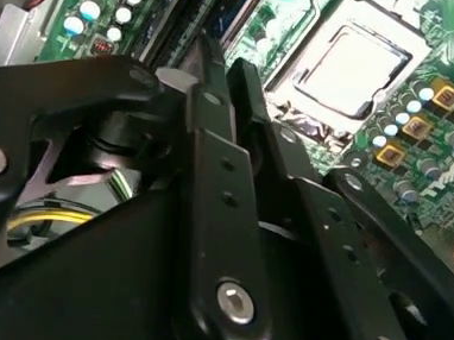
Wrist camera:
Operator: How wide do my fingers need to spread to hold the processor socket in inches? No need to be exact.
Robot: 2 inches.
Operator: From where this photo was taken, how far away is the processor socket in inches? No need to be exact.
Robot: 8 inches.
